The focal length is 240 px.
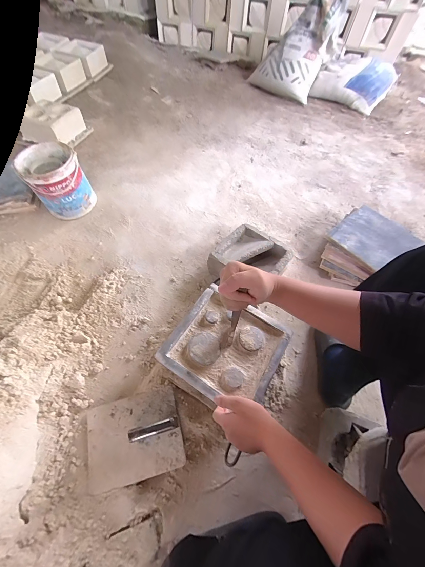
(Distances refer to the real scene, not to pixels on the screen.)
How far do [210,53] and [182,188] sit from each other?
55.40 inches

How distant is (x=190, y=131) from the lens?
1.19 meters

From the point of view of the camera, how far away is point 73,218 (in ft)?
2.84

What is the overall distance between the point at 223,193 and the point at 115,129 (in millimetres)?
671

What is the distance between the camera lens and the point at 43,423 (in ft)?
1.75

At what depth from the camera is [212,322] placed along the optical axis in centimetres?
57.9

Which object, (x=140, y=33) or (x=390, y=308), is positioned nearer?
(x=390, y=308)

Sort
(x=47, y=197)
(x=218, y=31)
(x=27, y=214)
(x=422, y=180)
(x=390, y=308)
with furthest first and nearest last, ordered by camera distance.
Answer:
1. (x=218, y=31)
2. (x=422, y=180)
3. (x=27, y=214)
4. (x=47, y=197)
5. (x=390, y=308)

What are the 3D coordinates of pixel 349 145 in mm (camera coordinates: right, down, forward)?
(772, -778, 1344)

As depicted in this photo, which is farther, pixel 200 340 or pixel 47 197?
pixel 47 197

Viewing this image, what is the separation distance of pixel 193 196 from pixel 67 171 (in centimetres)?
42.5

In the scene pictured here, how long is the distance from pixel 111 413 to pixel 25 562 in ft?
0.80

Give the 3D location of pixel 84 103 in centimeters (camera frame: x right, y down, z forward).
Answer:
(-65.3, -91.8, 121.7)

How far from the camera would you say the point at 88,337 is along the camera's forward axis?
657 millimetres

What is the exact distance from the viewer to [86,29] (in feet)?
5.16

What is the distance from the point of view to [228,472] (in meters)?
0.53

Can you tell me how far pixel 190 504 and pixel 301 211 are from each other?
3.250 ft

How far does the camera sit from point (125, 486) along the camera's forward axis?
0.50 metres

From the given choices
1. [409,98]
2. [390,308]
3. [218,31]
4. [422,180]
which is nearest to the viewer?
[390,308]

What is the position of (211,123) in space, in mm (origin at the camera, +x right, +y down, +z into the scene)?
(-4, -834, 1242)

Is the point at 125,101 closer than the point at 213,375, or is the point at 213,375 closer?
the point at 213,375

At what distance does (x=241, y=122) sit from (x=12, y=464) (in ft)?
5.08

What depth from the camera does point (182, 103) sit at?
1341 mm
